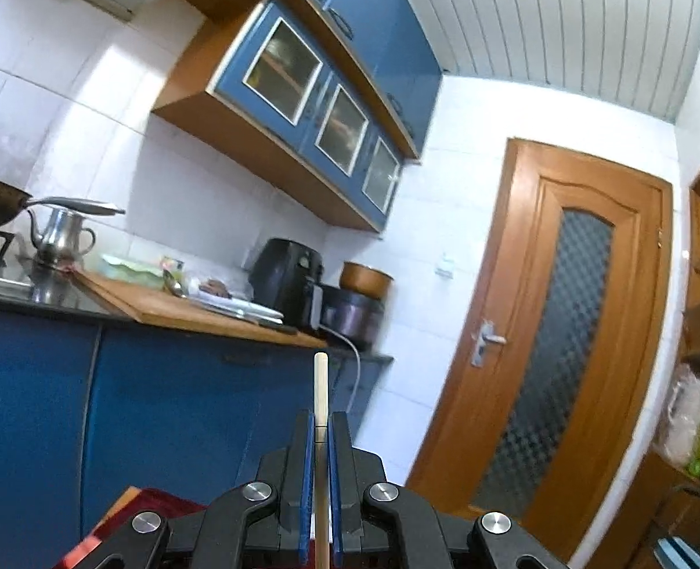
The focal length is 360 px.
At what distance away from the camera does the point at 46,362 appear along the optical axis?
1.264ft

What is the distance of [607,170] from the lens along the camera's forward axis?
49.60 inches

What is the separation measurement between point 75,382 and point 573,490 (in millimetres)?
1623

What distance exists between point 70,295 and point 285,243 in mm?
783

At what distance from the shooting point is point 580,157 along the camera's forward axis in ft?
4.317

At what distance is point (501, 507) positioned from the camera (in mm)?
1153

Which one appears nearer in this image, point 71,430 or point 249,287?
point 71,430

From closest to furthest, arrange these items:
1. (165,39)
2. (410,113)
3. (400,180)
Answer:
(165,39) < (410,113) < (400,180)

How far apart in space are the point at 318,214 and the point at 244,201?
44.9 cm

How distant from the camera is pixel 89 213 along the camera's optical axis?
1.811 ft

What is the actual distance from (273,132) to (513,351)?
113.3 cm

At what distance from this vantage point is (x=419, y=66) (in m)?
1.485

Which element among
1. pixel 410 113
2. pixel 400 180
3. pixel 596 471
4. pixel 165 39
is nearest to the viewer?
pixel 165 39

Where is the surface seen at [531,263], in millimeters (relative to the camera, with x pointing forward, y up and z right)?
(1306, 99, 727)

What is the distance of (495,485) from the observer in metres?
1.184

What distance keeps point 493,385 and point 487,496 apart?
1.522 feet

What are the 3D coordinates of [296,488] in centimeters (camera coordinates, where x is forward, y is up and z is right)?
(7.0, -4.5, -1.1)

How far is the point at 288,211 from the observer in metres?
1.549

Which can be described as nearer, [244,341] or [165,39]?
[244,341]

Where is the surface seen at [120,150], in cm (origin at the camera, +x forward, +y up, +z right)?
(84.2, 41.7, -65.5)

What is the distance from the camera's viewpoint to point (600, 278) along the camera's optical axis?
1.205 metres

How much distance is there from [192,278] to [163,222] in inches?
8.37

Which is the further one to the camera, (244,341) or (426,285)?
(426,285)
